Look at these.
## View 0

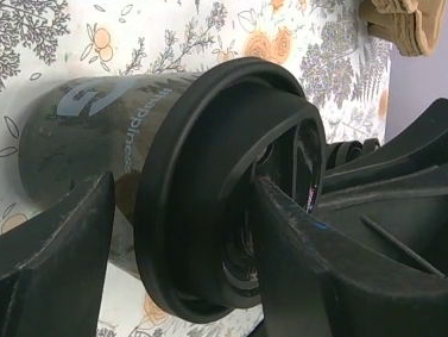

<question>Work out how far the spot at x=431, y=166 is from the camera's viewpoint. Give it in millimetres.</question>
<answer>That's 235 millimeters.</answer>
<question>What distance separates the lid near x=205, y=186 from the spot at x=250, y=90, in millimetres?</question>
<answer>~38 millimeters</answer>
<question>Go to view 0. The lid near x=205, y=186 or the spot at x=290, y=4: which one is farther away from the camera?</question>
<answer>The spot at x=290, y=4 is further away.</answer>
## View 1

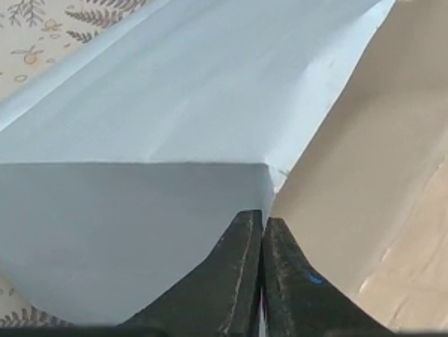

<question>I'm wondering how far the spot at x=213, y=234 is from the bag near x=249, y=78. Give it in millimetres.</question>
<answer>Roughly 44 millimeters.</answer>
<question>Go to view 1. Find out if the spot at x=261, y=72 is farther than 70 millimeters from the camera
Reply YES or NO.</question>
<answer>YES.</answer>
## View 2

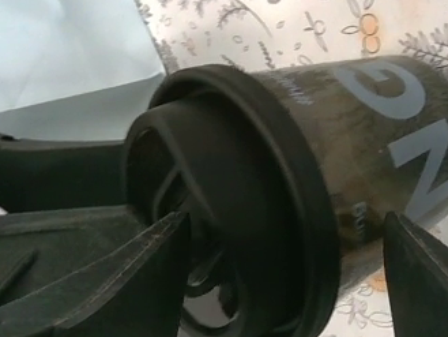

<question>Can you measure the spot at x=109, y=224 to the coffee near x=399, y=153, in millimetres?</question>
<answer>90 millimeters</answer>
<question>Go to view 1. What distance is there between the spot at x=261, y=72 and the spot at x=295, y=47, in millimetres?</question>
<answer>roughly 12 millimeters</answer>
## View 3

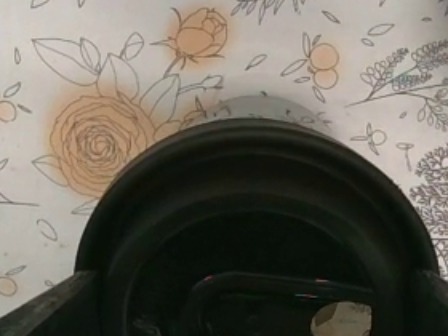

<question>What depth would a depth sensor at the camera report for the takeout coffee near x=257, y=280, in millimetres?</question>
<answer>144 millimeters or so.</answer>
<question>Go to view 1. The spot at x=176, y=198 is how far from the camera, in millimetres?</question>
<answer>158 millimeters or so.</answer>
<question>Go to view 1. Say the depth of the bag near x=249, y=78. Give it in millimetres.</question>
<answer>Around 163 millimeters.</answer>
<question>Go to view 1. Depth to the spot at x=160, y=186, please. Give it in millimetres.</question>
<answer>Estimated at 159 millimeters.</answer>
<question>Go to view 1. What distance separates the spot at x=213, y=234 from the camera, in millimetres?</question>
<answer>Estimated at 158 millimeters.</answer>
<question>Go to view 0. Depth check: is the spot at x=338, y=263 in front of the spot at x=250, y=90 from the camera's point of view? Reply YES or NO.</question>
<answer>YES.</answer>
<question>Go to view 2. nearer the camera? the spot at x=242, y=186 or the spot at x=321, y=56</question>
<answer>Closer: the spot at x=242, y=186</answer>
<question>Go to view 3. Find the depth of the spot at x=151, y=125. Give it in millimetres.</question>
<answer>It's about 239 millimeters away.</answer>
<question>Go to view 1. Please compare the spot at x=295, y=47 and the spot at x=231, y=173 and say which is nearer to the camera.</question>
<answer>The spot at x=231, y=173 is the nearer one.</answer>
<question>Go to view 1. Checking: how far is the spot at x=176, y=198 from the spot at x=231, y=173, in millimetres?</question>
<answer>Roughly 25 millimeters.</answer>
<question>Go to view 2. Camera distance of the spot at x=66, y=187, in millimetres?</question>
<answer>It's 244 millimeters away.</answer>
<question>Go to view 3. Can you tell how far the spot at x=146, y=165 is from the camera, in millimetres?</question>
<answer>146 millimeters.</answer>
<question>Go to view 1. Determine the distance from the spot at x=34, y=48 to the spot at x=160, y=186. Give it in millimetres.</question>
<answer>It comes to 332 millimeters.</answer>
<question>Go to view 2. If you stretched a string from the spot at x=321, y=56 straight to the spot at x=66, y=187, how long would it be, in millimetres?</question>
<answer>Estimated: 128 millimeters.</answer>
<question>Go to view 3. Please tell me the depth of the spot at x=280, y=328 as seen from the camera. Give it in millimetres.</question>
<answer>Estimated at 150 millimeters.</answer>
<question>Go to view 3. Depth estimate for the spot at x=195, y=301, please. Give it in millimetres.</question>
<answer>That's 146 millimeters.</answer>
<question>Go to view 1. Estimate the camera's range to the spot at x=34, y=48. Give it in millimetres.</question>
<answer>Maybe 451 millimeters.</answer>
